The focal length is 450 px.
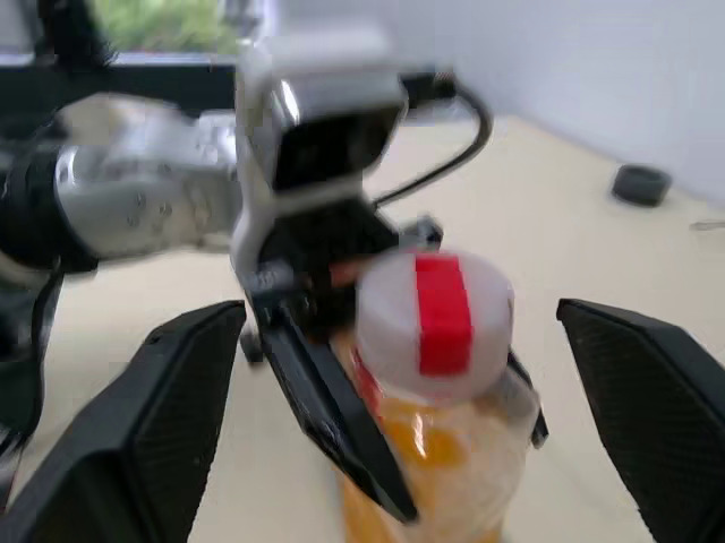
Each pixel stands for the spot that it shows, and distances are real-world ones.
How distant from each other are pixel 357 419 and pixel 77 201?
180mm

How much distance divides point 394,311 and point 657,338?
53mm

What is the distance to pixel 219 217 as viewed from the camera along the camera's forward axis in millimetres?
235

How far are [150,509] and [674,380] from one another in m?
0.078

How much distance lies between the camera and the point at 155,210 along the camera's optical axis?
222 mm

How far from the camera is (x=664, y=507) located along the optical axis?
0.224ft

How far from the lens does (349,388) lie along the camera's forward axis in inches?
4.82

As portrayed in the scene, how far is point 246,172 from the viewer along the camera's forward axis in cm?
15.6

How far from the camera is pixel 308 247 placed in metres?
0.158

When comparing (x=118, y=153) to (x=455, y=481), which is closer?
(x=455, y=481)

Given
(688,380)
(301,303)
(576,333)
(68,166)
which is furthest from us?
(68,166)

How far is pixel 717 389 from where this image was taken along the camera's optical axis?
0.063 meters

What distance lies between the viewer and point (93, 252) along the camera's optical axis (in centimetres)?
23.2

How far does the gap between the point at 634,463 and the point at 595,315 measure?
0.029 meters

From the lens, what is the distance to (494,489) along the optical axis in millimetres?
127

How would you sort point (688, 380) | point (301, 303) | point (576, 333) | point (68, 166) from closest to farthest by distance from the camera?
point (688, 380), point (576, 333), point (301, 303), point (68, 166)

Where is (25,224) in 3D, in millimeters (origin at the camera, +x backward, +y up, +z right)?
(-216, 23, -162)

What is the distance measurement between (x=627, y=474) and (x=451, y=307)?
0.153 feet

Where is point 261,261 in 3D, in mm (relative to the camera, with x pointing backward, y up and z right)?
(-176, 3, -37)

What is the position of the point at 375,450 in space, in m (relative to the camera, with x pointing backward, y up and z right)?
(-0.115, -0.047, 0.005)

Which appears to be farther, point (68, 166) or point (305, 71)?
point (68, 166)

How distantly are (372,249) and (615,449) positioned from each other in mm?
101

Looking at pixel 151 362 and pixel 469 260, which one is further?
pixel 469 260
